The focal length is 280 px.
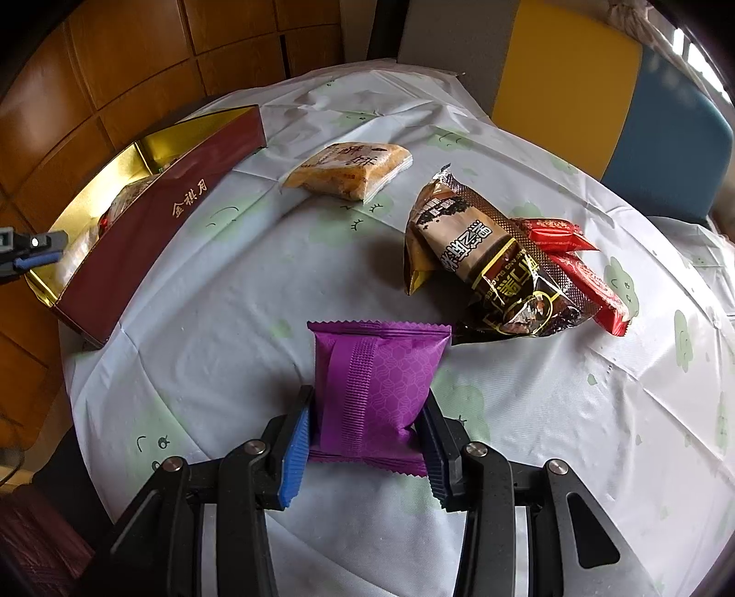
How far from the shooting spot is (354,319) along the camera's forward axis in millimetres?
143

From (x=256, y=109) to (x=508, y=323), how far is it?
11.77 inches

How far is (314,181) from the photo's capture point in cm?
18.4

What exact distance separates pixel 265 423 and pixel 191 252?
0.140m

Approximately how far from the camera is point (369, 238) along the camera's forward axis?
0.170 m

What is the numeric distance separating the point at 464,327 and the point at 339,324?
2.66 inches

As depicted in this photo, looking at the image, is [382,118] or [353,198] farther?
[382,118]

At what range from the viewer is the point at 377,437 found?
94 mm

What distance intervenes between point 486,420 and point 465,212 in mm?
104

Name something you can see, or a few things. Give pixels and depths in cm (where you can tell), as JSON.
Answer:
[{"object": "purple packet", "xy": [375, 386], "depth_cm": 9.5}, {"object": "chair", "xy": [611, 87]}, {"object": "counter", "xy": [239, 294], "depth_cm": 15.3}]

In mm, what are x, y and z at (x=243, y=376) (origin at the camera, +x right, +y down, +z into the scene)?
(-60, 27, 129)

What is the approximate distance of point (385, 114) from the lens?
27.4 cm

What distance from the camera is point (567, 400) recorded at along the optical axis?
0.120 m

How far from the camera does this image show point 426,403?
0.102m

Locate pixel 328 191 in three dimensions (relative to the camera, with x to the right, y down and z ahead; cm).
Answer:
(-2.6, -9.3, 18.6)

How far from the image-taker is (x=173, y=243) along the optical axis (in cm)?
18.2

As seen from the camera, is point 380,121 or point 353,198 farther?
point 380,121

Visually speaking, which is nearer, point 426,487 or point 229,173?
point 426,487
